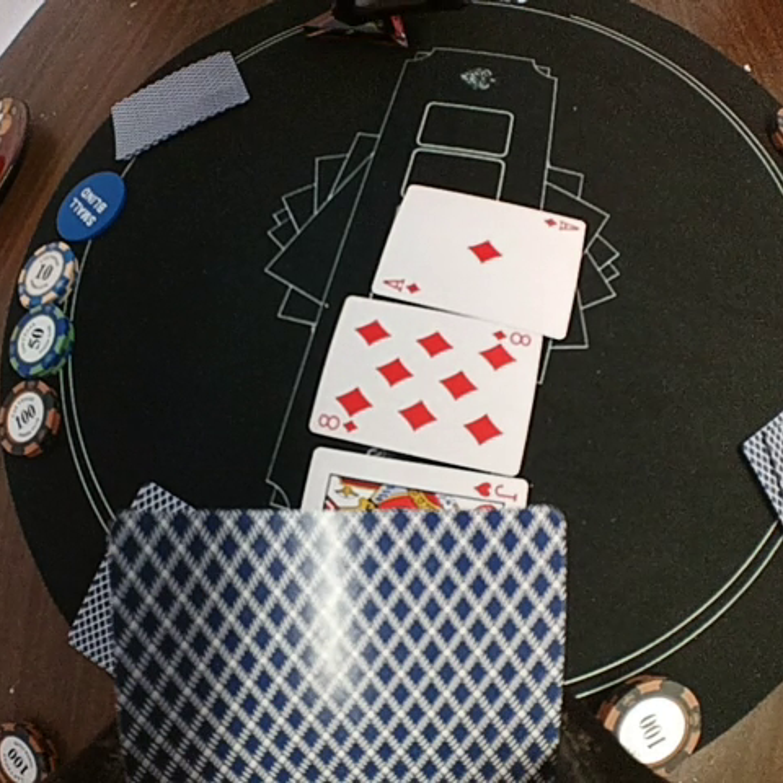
Along where the gripper points, the separation between its tips and the blue disc at [95, 203] is 0.239 m.
To line the gripper up with the blue disc at [95, 203], it needs to move 0.151 m left.
To aim directly at the blue disc at [95, 203], the end effector must shift, in its own camera frame, up.
